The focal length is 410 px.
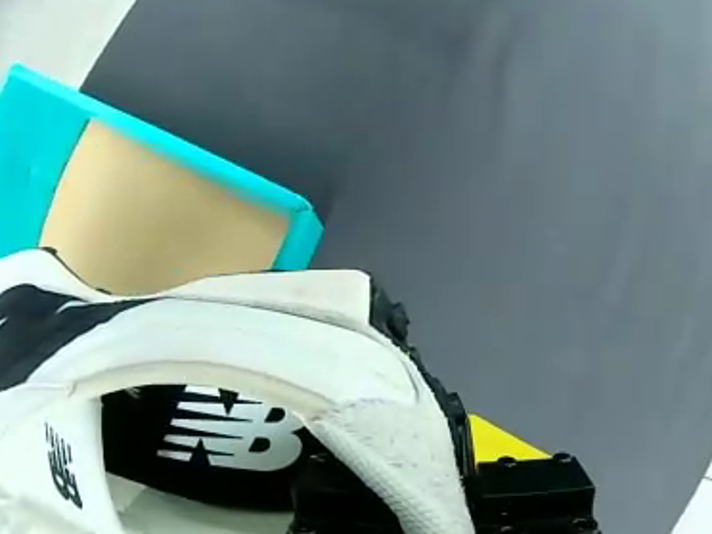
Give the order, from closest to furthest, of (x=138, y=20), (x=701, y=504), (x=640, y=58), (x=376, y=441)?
1. (x=376, y=441)
2. (x=138, y=20)
3. (x=640, y=58)
4. (x=701, y=504)

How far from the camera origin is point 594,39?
0.363 metres

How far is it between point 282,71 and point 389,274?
218 millimetres

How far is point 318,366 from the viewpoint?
0.084 m

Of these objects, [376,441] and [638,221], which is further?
[638,221]

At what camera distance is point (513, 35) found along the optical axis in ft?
1.177

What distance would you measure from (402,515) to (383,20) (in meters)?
0.410

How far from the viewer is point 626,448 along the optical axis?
1.252 ft

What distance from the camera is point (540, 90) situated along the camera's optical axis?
36.2cm

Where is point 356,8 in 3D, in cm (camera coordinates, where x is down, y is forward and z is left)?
(-26.0, 35.2, 1.2)

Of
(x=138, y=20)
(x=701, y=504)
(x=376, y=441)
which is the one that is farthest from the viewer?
(x=701, y=504)

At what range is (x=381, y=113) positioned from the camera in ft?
1.170

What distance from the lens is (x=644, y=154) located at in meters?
0.369

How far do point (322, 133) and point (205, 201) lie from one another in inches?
4.82

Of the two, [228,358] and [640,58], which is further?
[640,58]

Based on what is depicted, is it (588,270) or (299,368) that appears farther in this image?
(588,270)

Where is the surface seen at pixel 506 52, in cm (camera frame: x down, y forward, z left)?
(-22.6, 35.9, -14.7)

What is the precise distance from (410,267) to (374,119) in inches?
5.52

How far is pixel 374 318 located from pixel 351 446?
0.061 m

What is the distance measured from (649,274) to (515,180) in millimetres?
203

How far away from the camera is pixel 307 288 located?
13.4 centimetres

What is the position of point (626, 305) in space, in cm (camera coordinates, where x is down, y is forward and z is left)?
(4.4, 37.4, -29.6)

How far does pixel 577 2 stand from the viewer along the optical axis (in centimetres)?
36.0
